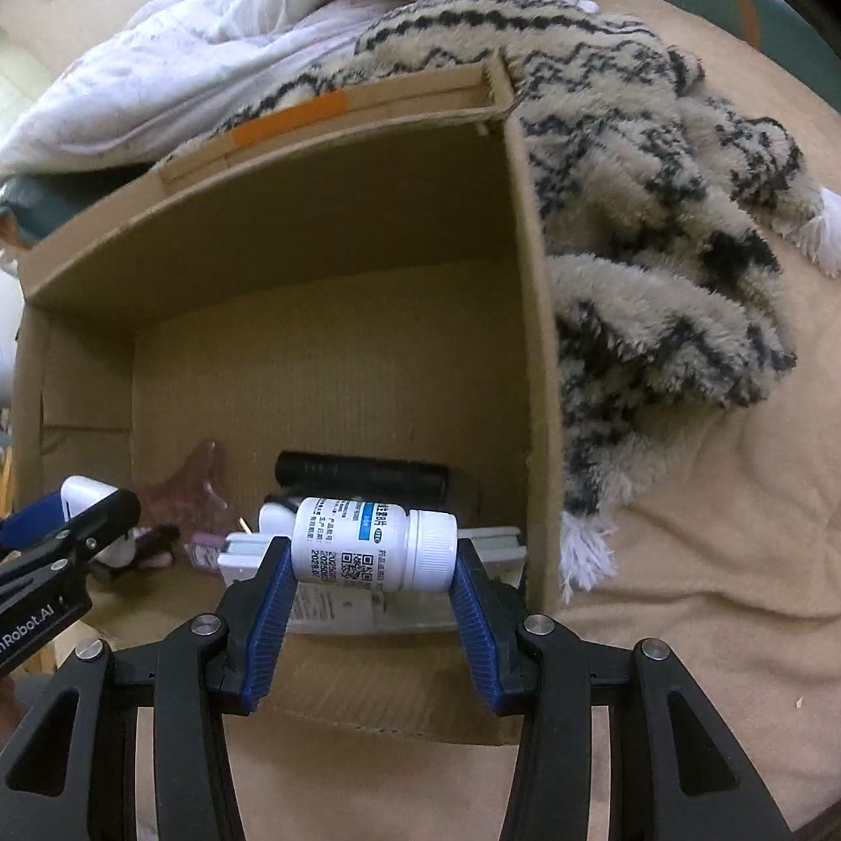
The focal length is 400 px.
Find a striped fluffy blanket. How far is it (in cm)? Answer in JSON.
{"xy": [658, 185], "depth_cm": 12.3}
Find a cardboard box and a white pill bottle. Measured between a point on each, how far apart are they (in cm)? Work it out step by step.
Cardboard box: at (330, 275), depth: about 20.9 cm
White pill bottle: at (356, 544), depth: about 10.7 cm
Gap across the image: about 12.3 cm
Depth gap = 20.9 - 10.7 = 10.2 cm
Total distance = sqrt(gap across the image^2 + depth gap^2) = sqrt(12.3^2 + 10.2^2) = 16.0 cm
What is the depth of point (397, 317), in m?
0.201
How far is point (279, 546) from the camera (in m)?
0.109
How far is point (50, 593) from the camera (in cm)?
9.5
